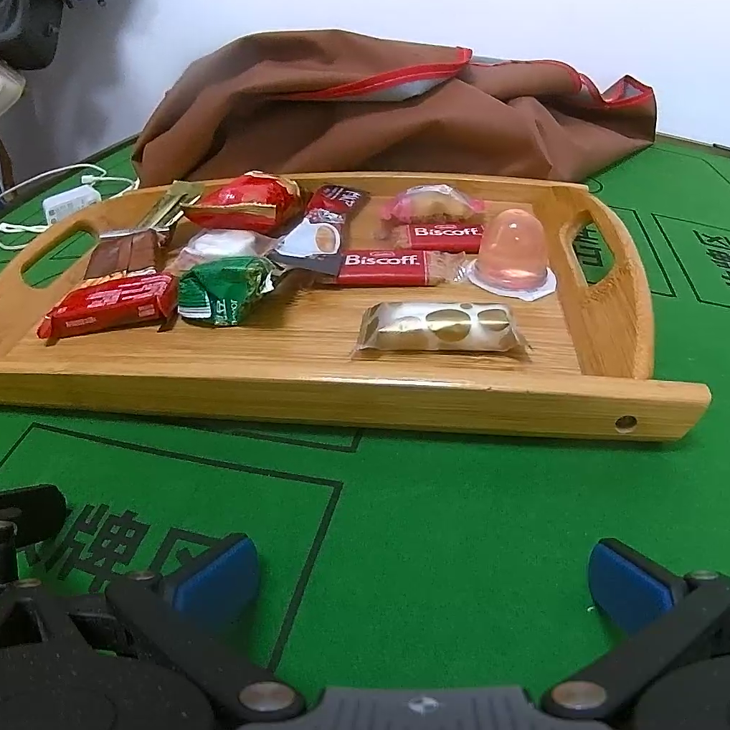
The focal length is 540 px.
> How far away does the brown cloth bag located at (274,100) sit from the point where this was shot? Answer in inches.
Approximately 13.6 in.
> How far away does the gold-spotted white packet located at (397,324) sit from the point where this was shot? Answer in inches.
Approximately 8.3 in.
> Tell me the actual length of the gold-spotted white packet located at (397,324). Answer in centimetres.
Approximately 6.4 cm.
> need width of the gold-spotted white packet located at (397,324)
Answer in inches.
Approximately 0.8 in.
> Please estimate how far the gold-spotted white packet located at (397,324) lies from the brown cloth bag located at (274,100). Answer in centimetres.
Approximately 26.4 cm.
